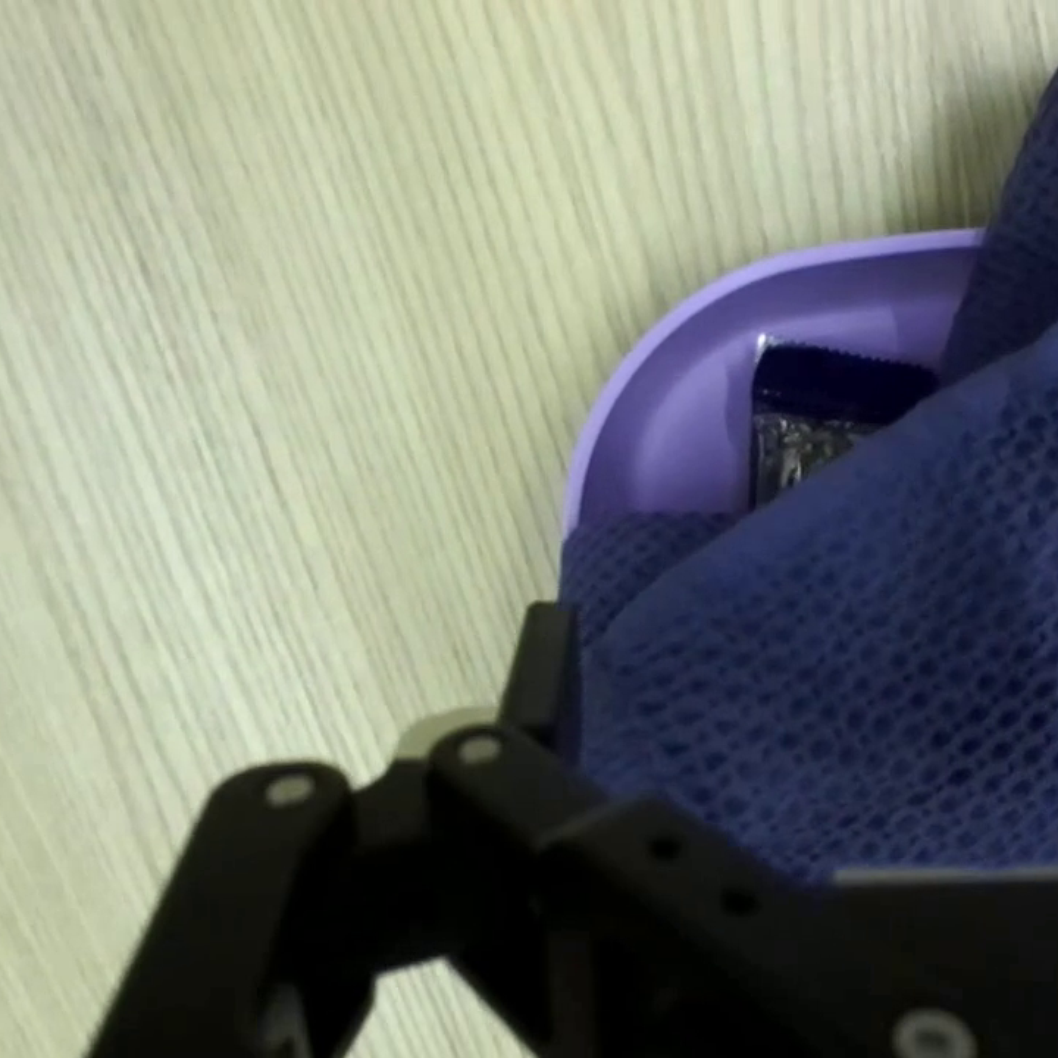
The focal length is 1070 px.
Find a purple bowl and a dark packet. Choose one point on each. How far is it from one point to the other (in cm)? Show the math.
Purple bowl: pixel (850, 296), depth ≈ 24.8 cm
Dark packet: pixel (829, 394), depth ≈ 24.5 cm
Gap in the image plane ≈ 2.4 cm
Depth gap = 24.8 - 24.5 = 0.3 cm
Straight-line distance = √(gap in the image plane² + depth gap²) = √(2.4² + 0.3²) = 2.4 cm
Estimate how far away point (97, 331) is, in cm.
24.3
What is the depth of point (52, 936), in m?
0.272
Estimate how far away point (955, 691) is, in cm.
18.4
